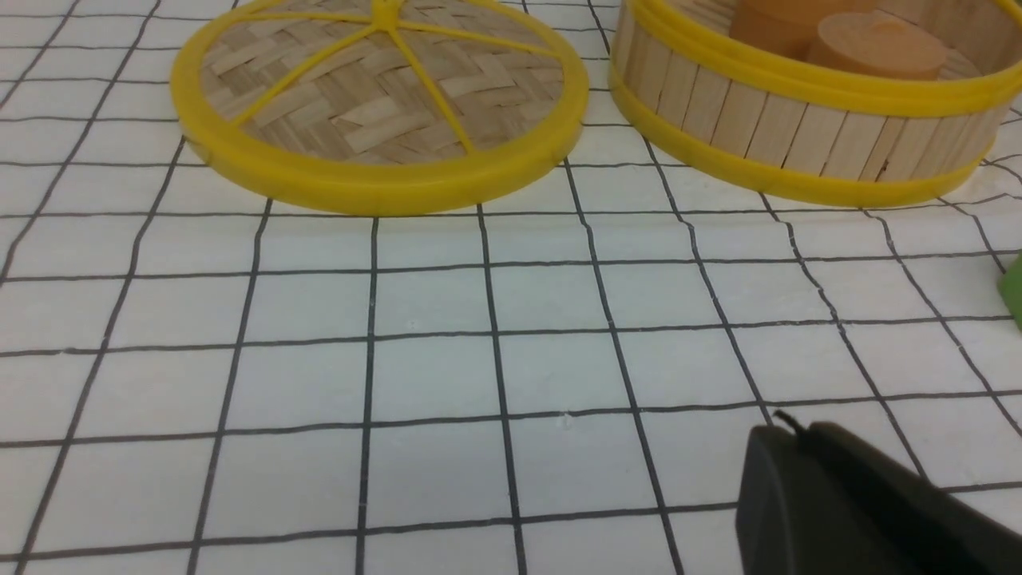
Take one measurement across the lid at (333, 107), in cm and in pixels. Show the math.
Real size ≈ 20.2 cm
Edge pixels: (178, 107), (584, 107)
Apparent size = 584 − 178 = 406 px
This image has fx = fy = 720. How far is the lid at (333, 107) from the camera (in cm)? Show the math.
Distance from the camera = focal length × real size / apparent size = 720 × 20.2 / 406 = 35.8 cm
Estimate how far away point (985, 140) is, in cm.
36.5
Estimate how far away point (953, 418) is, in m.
0.27
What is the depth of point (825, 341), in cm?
29.4
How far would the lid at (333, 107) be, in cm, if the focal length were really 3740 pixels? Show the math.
Distance from the camera = focal length × real size / apparent size = 3740 × 20.2 / 406 = 186.1 cm
